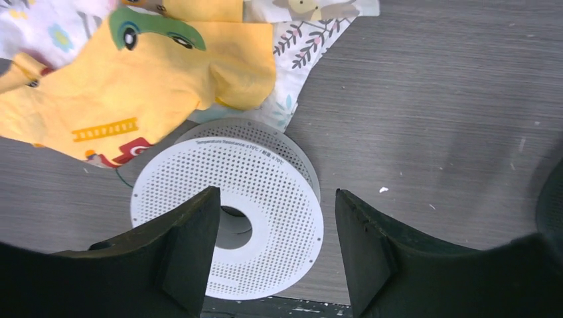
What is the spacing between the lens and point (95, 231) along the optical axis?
393 mm

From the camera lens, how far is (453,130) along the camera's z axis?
31.0 centimetres

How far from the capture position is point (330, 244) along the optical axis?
37.7 cm

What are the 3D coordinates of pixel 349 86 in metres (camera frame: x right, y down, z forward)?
(0.071, -0.078, 0.300)

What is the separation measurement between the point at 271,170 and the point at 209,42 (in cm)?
13.1

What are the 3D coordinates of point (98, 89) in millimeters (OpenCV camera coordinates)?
(-181, -71, 282)

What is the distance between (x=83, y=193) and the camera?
0.370 meters

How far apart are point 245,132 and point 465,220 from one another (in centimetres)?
29.0

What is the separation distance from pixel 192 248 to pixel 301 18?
24.0 cm

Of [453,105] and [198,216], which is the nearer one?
[198,216]

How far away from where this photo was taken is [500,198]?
33.7 cm

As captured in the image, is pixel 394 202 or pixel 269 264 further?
pixel 394 202

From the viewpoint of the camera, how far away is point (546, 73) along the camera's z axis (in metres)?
0.283

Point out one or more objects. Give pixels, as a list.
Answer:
- thin dark green cable [121, 177]

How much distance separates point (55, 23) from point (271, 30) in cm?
21.6

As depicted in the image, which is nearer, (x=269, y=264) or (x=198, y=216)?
(x=198, y=216)

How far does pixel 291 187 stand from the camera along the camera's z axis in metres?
0.272

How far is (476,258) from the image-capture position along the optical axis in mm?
43
